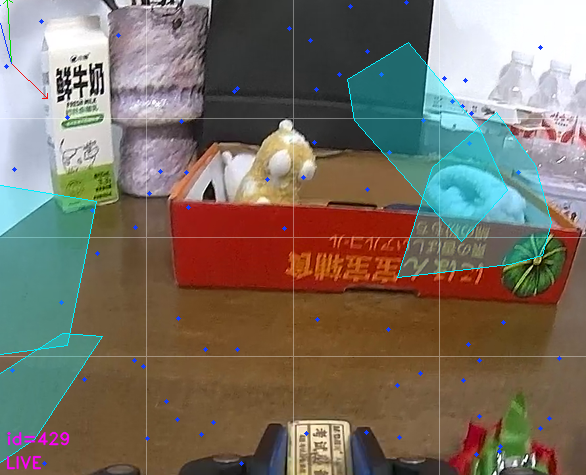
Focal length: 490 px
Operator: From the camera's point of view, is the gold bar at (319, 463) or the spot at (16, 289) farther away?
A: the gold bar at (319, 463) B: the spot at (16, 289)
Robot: B
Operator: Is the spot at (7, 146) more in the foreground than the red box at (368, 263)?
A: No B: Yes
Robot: A
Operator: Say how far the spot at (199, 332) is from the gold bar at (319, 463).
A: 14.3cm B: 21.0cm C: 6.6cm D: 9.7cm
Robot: B
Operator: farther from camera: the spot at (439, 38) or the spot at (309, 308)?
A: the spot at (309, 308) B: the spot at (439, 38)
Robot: B
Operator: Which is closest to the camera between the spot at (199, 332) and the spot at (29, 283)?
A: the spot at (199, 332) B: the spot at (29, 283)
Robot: A
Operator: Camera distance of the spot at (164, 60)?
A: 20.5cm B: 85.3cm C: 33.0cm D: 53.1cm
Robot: D
